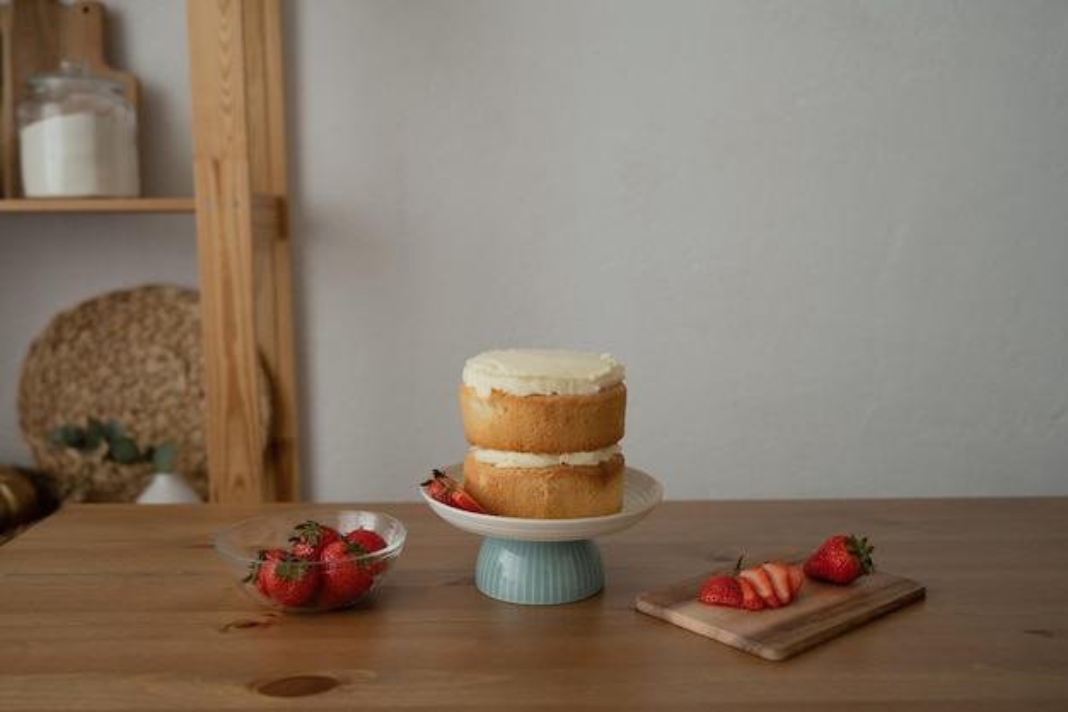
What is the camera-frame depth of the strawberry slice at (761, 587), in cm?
103.6
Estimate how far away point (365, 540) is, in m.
1.108
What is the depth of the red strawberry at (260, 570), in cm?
103.7
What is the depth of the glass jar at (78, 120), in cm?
167.7
